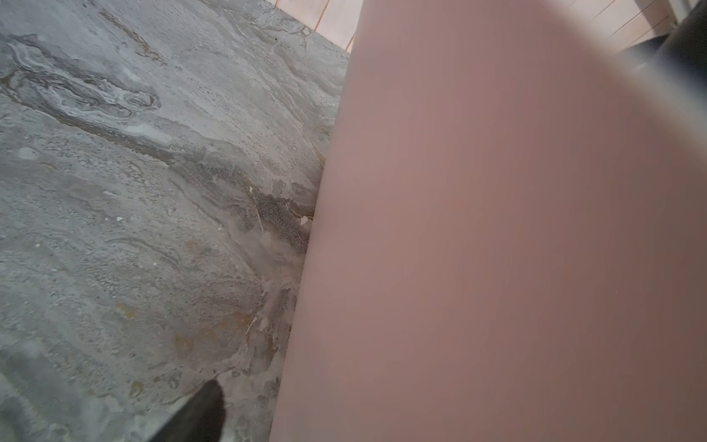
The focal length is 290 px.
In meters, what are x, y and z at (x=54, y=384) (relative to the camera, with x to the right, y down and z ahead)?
(-0.171, 0.087, 0.150)

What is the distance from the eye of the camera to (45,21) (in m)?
0.241

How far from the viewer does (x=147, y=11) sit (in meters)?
0.313

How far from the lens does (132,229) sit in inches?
8.22

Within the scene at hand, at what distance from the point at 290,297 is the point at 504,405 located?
0.697 ft

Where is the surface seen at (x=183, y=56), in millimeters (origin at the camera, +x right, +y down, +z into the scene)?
(-190, -171, 313)

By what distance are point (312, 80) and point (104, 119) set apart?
28.1 centimetres

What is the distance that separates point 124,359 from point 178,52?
0.296 meters

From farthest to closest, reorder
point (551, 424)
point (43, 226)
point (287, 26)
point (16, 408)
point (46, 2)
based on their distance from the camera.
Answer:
1. point (287, 26)
2. point (46, 2)
3. point (43, 226)
4. point (16, 408)
5. point (551, 424)

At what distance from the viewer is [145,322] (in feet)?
0.615

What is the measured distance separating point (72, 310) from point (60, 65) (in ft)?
0.657

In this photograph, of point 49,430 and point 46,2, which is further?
point 46,2

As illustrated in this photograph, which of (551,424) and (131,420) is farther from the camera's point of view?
(131,420)

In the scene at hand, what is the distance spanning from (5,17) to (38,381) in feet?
0.899

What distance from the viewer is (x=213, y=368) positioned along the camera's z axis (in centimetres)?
19.9

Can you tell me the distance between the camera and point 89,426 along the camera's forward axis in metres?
0.151

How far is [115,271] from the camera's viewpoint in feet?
0.626

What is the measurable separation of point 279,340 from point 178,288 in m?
0.088

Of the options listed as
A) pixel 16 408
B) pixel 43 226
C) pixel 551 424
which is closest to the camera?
pixel 551 424

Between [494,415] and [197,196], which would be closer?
[494,415]

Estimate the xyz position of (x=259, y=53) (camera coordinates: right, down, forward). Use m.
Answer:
(-0.131, -0.215, 0.393)

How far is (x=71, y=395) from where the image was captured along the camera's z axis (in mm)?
152

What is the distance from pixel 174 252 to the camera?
0.218m
